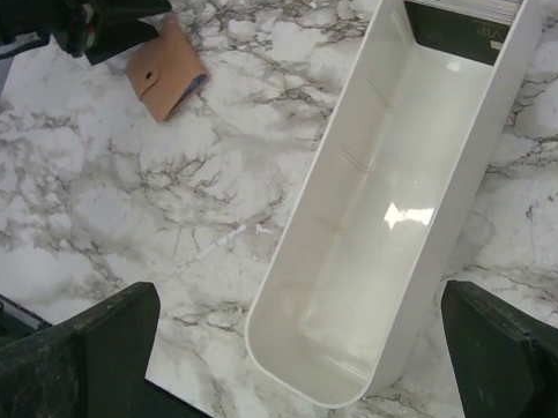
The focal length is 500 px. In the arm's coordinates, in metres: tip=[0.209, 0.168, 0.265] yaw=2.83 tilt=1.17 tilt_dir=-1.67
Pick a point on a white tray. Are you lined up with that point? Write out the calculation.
White tray: at (339, 313)
Going straight down, the gripper lands at: (462, 326)
Gap right in the picture ≈ -0.100 m
Gap up in the picture ≈ 0.013 m
Picture right, in the arm's axes = (cos(yaw), sin(yaw)) = (cos(2.83), sin(2.83)) = (-0.952, 0.307)
Picture up, in the arm's axes = (-sin(yaw), cos(yaw)) = (-0.307, -0.952)
Move = gap right * picture right + gap up * picture up = -0.100 * (-0.952, 0.307) + 0.013 * (-0.307, -0.952) = (0.091, -0.043) m
Target = tip + move = (0.209, 0.168) + (0.091, -0.043) = (0.300, 0.125) m
Distance to move = sqrt(0.091^2 + (-0.043)^2) = 0.101 m
Lined up (within 0.02 m)? 0.101 >= 0.02, so no
